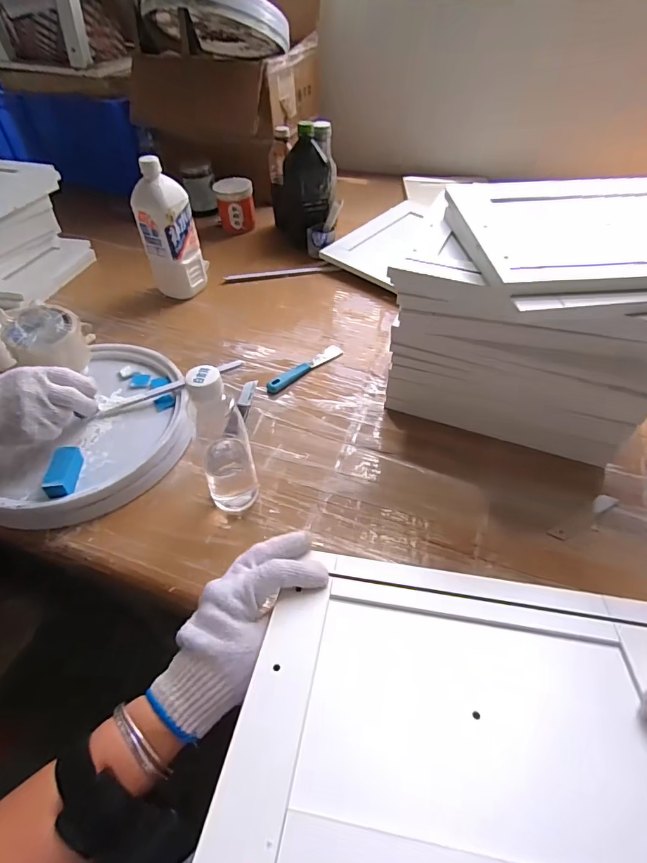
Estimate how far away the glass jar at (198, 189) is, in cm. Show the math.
Edges: (194, 161), (205, 217)
Physical size across the line of sight ≈ 13.2 cm
Size in the image = √((205 - 194)² + (217 - 161)²) = 57 px
Focal length ≈ 440 px
Distance from the camera = focal length × physical size / size in the image = 440 × 13.2 / 57 = 101.9 cm
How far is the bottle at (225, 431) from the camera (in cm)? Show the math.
Edges: (206, 365), (238, 515)
Physical size across the line of sight ≈ 16.1 cm
Size in the image = √((238 - 206)² + (515 - 365)²) = 153 px
Distance from the camera = focal length × physical size / size in the image = 440 × 16.1 / 153 = 46.3 cm
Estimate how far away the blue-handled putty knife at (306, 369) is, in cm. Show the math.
Edges: (266, 392), (340, 347)
Physical size across the line of sight ≈ 13.2 cm
Size in the image = √((340 - 266)² + (392 - 347)²) = 87 px
Distance from the camera = focal length × physical size / size in the image = 440 × 13.2 / 87 = 66.8 cm
